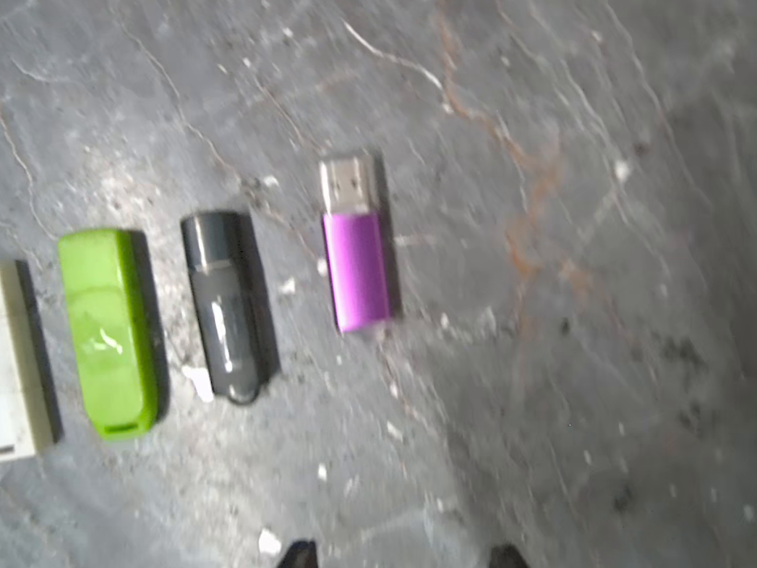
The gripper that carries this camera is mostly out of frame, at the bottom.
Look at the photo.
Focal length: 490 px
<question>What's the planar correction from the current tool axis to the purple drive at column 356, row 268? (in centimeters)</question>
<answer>left 1.7cm and up 2.7cm</answer>
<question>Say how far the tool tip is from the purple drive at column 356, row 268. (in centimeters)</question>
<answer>7.8cm</answer>
